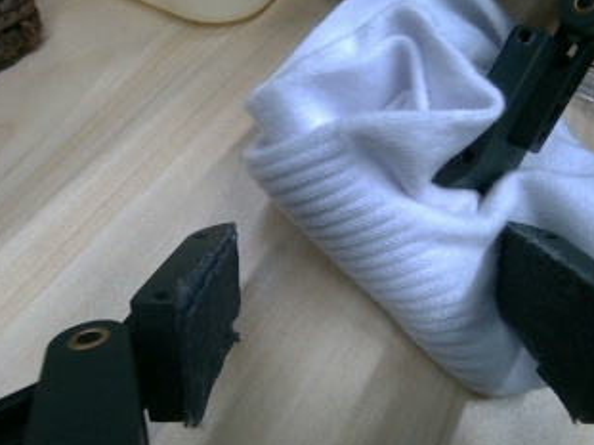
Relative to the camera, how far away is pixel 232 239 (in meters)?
0.092

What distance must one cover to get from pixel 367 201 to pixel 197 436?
2.60 inches

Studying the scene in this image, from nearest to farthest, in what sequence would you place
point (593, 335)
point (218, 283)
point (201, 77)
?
point (593, 335) → point (218, 283) → point (201, 77)

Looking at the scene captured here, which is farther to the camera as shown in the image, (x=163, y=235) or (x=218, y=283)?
(x=163, y=235)

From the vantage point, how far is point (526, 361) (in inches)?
3.58

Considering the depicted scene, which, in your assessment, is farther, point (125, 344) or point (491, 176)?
point (491, 176)

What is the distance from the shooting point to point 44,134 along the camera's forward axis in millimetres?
134

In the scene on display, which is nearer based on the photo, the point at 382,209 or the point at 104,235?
the point at 382,209

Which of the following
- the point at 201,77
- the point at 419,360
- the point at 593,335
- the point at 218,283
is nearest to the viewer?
the point at 593,335

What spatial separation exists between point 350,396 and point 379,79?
7.4 cm

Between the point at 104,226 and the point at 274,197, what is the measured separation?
55mm

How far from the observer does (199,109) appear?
14.1 centimetres

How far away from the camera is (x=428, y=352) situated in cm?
10.1

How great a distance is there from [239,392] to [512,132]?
0.282 ft

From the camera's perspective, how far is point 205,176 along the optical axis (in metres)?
0.129

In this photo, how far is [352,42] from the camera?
8.8cm

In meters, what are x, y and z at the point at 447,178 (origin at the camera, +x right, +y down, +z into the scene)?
(0.034, -0.010, 0.090)

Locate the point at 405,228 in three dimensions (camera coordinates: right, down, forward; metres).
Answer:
(0.023, 0.001, 0.087)

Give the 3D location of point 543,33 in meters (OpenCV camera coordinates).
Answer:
(0.046, -0.036, 0.074)

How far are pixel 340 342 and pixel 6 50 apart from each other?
13.9 centimetres

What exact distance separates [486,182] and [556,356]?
0.040 meters

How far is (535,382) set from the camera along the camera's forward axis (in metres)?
0.095

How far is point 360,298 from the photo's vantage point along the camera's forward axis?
0.112m
